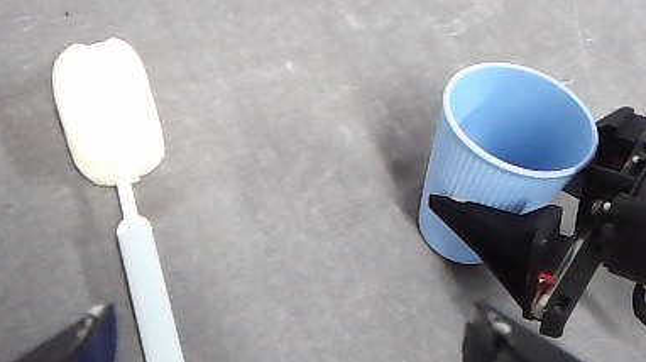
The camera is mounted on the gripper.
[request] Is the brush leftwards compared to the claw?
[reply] Yes.
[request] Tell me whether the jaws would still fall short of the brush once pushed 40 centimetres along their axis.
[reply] No.
